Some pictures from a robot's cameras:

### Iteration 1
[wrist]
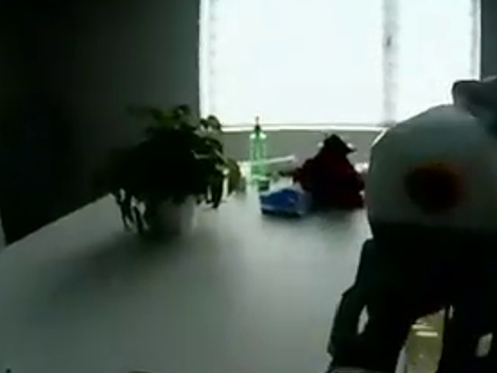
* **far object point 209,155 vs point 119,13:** Point 119,13.
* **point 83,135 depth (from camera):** 2.8 m.

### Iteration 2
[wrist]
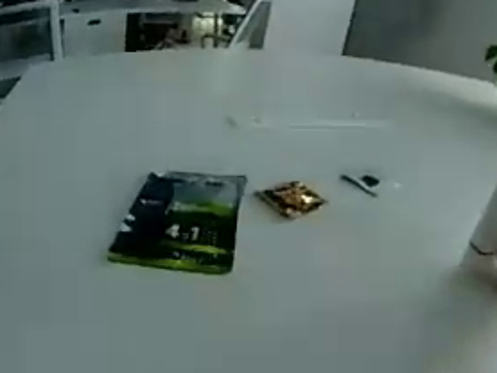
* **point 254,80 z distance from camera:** 0.8 m.

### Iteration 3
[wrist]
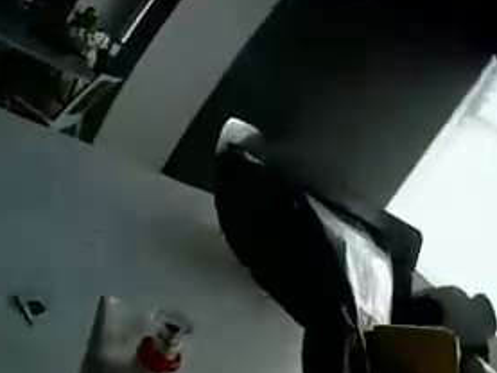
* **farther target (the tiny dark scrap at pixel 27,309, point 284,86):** Point 284,86.
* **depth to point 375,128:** 2.8 m.
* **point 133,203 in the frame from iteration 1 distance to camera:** 1.0 m.

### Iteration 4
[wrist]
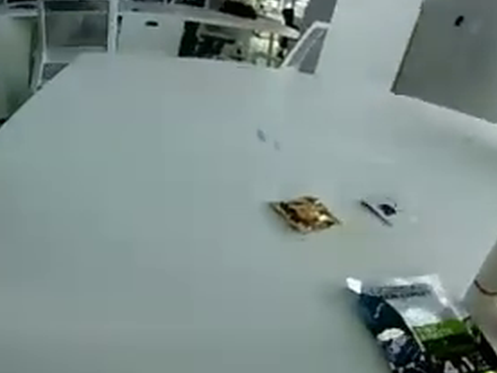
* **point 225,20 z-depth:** 2.5 m.
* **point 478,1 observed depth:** 2.7 m.

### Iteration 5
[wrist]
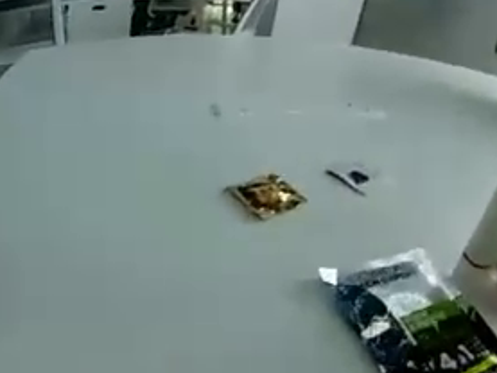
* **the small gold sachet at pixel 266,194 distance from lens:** 0.4 m.

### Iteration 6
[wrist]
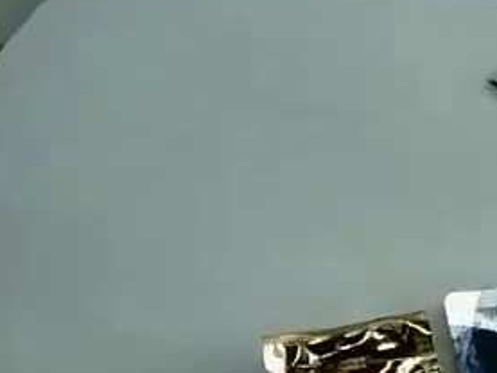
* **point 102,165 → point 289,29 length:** 0.2 m.
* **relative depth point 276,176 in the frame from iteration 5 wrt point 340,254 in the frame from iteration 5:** 0.1 m.
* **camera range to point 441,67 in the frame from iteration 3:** 2.6 m.
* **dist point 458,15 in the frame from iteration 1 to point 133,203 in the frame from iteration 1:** 2.1 m.
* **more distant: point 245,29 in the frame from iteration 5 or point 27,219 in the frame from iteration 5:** Point 245,29 in the frame from iteration 5.
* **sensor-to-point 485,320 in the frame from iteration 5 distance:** 0.3 m.
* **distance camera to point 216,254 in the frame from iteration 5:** 0.3 m.
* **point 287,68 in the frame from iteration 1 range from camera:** 2.3 m.
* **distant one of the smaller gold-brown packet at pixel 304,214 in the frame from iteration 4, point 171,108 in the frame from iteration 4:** Point 171,108 in the frame from iteration 4.
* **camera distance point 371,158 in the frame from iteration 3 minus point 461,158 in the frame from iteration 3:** 0.4 m.
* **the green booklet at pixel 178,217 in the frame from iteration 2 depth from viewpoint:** 0.4 m.
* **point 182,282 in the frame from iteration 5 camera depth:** 0.3 m.
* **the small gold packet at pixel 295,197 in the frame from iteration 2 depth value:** 0.4 m.
